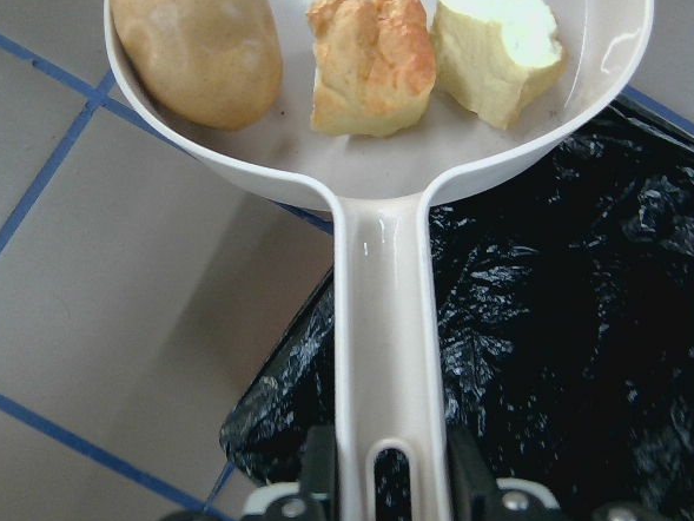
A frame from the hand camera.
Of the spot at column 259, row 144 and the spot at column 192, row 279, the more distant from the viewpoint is the spot at column 192, row 279.
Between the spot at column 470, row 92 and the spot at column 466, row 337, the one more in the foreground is the spot at column 470, row 92.
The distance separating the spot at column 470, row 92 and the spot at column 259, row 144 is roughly 9.4 centimeters.
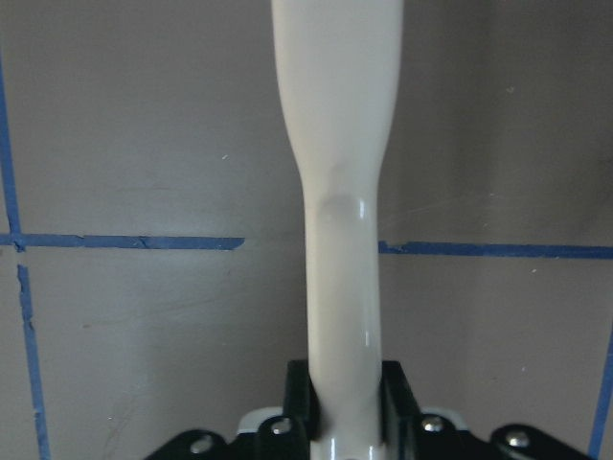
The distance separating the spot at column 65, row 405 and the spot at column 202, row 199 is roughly 23.0 centimeters.
